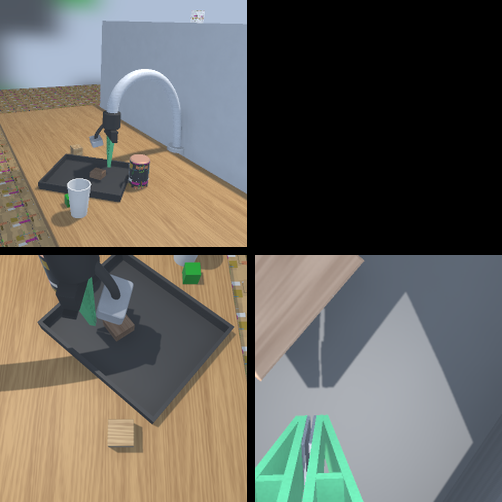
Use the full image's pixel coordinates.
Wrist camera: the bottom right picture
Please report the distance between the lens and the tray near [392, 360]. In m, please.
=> In this image, the depth of the tray near [392, 360] is roughly 0.128 m.
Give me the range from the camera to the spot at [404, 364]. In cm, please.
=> The distance between the lens and the spot at [404, 364] is 12.9 cm.
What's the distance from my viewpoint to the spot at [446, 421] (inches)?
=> From the viewpoint of this photo, the spot at [446, 421] is 5.4 in away.
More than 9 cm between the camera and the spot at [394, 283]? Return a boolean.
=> True
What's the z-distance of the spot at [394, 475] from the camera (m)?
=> Relative to the camera, the spot at [394, 475] sits at a depth of 0.142 m.
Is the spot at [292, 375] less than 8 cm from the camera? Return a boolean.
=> False
